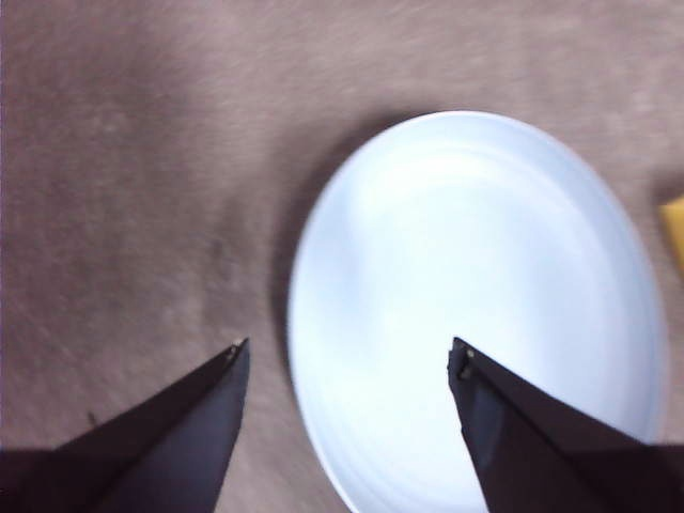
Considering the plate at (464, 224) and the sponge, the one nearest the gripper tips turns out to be the plate.
